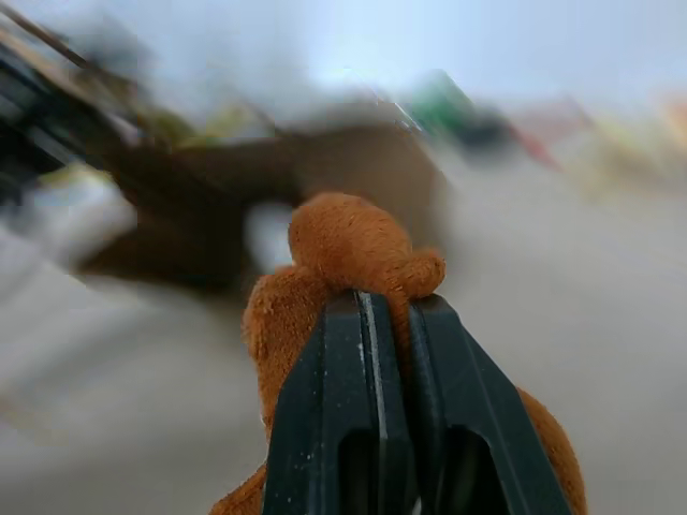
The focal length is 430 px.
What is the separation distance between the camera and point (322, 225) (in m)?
0.115

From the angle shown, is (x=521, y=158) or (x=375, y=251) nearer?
(x=375, y=251)

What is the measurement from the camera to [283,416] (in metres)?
0.061

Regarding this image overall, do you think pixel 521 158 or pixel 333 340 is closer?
pixel 333 340

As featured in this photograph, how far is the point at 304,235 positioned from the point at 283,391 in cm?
6.0

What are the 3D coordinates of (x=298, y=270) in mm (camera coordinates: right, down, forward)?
(-11, 3, 112)

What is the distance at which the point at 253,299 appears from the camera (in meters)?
0.109

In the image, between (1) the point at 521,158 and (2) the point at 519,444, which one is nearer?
(2) the point at 519,444

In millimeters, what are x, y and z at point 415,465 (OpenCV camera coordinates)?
(11, 31, 64)

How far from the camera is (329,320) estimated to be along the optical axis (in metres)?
0.074

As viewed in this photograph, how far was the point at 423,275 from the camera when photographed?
0.278ft

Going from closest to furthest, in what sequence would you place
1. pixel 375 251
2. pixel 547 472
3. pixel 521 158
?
1. pixel 547 472
2. pixel 375 251
3. pixel 521 158

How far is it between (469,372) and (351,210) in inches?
2.38

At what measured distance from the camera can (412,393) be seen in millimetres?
67

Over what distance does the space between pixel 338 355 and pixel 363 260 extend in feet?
0.113

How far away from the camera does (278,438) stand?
2.30 inches

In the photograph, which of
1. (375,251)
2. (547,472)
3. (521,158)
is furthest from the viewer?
(521,158)

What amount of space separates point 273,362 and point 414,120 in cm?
48.1

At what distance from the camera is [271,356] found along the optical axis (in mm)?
100

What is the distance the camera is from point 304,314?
0.103m

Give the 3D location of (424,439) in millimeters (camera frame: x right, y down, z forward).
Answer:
(12, 27, 62)

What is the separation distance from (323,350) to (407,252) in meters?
0.036

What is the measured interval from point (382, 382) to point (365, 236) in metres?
0.046
